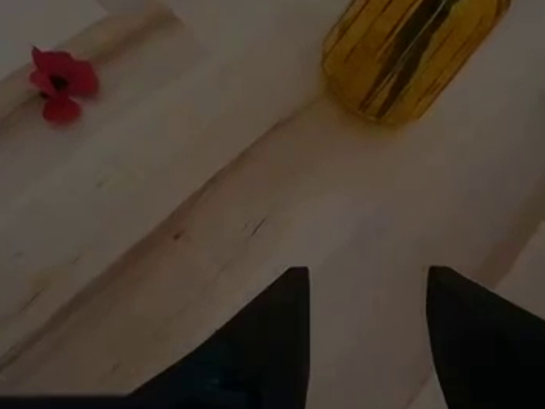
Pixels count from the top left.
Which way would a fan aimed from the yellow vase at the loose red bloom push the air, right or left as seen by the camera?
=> left
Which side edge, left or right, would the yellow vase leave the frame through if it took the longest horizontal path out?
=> left
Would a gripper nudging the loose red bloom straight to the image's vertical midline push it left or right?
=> right
